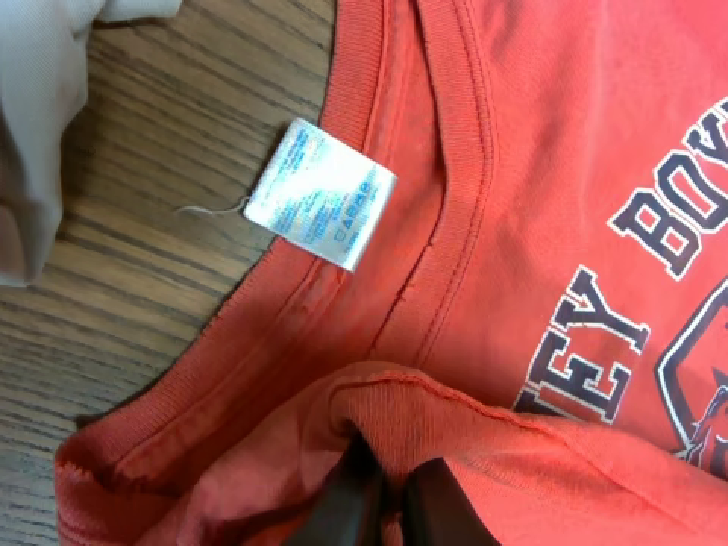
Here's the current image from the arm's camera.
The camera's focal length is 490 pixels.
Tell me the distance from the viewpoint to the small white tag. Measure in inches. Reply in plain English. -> It's about 5.7 inches away.
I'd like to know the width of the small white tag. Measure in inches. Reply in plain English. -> Close to 1.4 inches.
